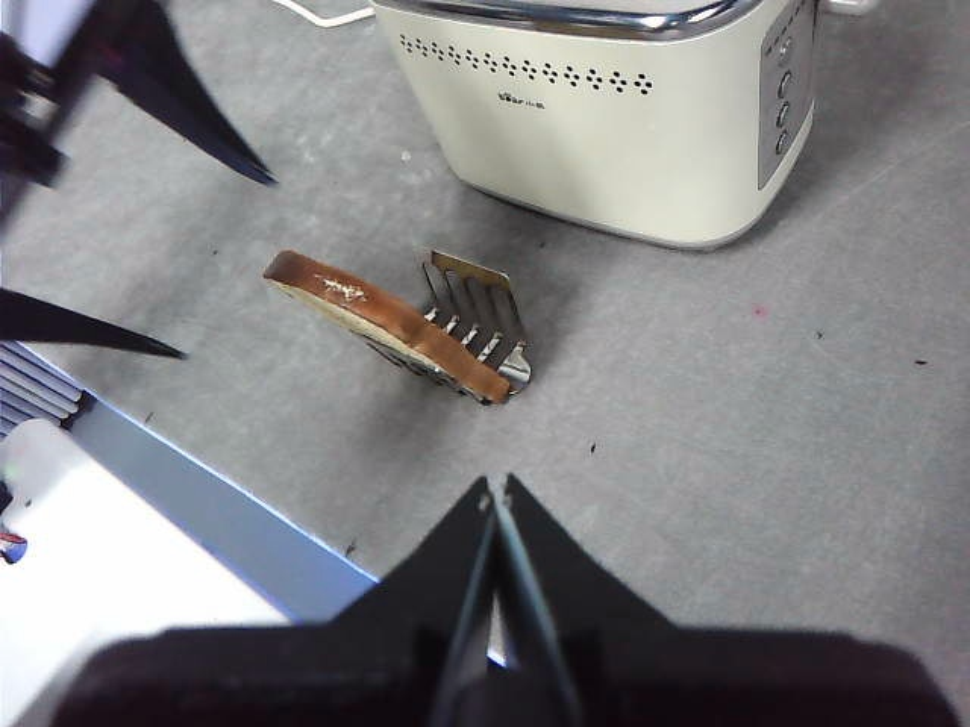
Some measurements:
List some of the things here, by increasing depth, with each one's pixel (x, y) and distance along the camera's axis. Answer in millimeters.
1. bread slice: [353, 303], 308 mm
2. cream toaster: [673, 123], 353 mm
3. metal toast rack: [472, 303], 473 mm

